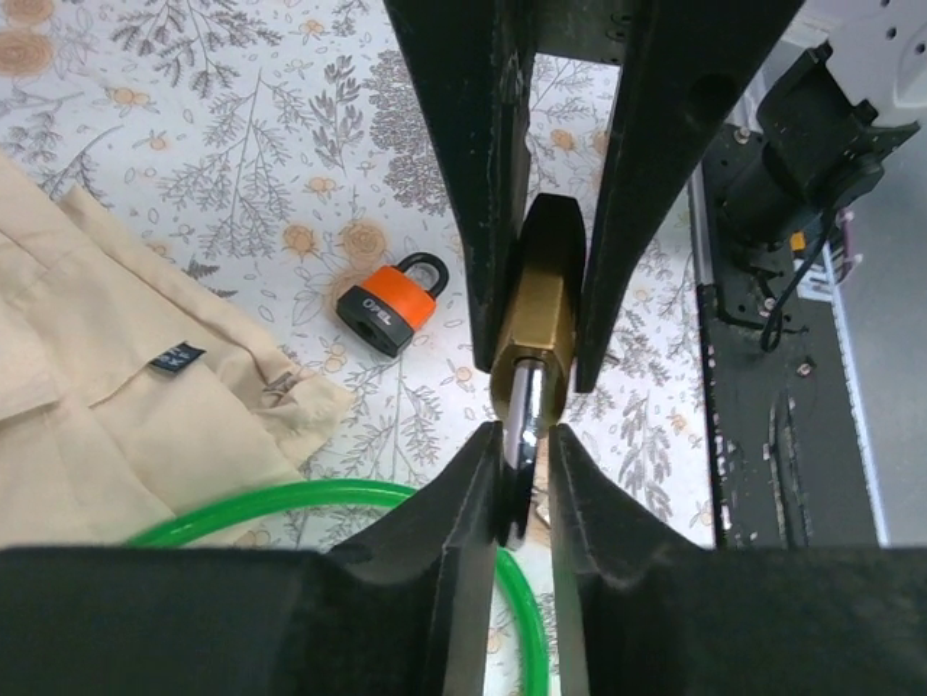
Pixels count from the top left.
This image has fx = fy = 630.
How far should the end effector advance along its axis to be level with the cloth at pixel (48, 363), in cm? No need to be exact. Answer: 9 cm ahead.
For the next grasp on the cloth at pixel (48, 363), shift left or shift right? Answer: Left, I think.
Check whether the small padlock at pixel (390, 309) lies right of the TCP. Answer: No
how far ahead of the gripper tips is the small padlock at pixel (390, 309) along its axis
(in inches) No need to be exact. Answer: I'd say 7 in.
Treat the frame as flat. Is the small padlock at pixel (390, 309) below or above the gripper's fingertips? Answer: The small padlock at pixel (390, 309) appears above the gripper's fingertips in the frame.
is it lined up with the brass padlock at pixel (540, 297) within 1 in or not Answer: No
